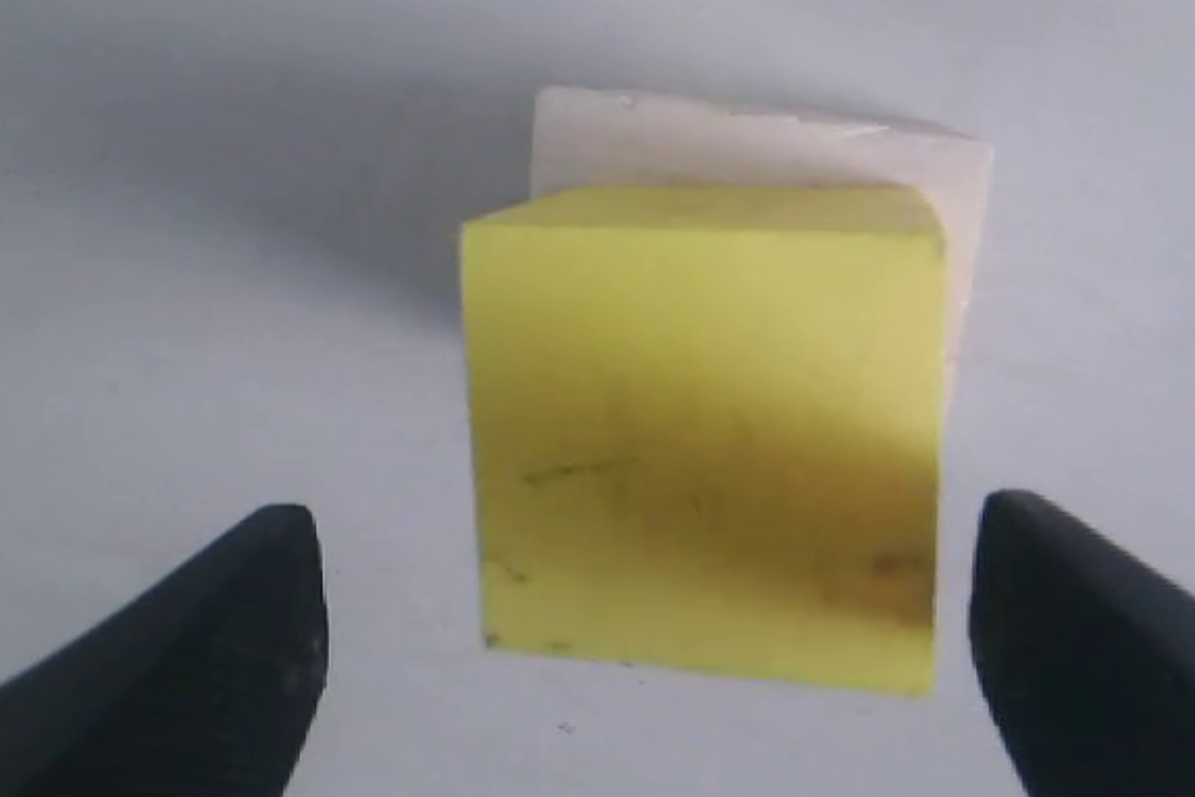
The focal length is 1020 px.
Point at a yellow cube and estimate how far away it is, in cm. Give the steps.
Position in the image: (706, 369)
Edge pixels: (475, 440), (939, 440)
Size in pixels = 939 - 475 = 464 px
Actual size ~ 5.9 cm
Depth = focal length * actual size / size in pixels = 1020 * 5.9 / 464 = 13.0 cm
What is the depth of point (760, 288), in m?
0.12
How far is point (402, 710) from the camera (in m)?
0.32
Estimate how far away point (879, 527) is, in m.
0.12
